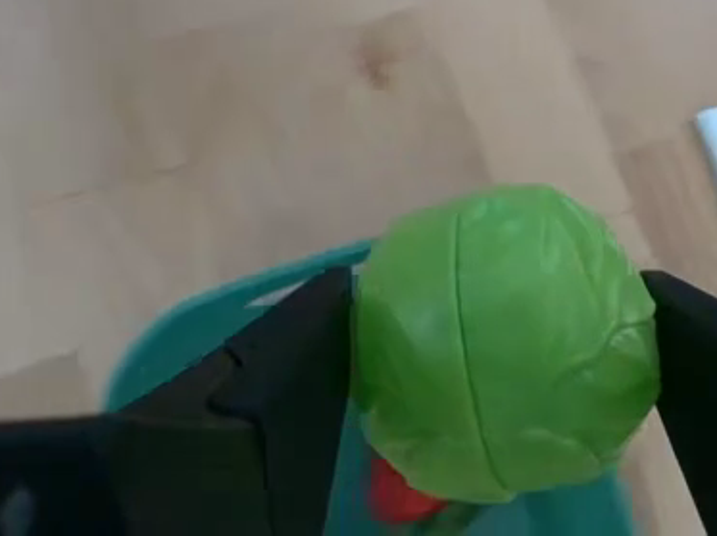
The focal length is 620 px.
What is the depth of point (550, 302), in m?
0.093
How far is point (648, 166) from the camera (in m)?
0.233
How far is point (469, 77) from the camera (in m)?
0.227
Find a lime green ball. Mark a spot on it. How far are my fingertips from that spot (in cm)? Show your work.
Where the fingertips would meet: pixel (510, 305), depth ≈ 11.0 cm
Lime green ball: pixel (510, 383), depth ≈ 9.2 cm
Forward = object depth − fingertip depth = 9.2 − 11.0 = -1.8 cm
Right of the fingertips ≈ -0.2 cm
Down from the fingertips ≈ 0.9 cm
Straight-line distance = √(forward² + right² + down²) = √((-1.8)² + (-0.2)² + 0.9²) = 2.0 cm
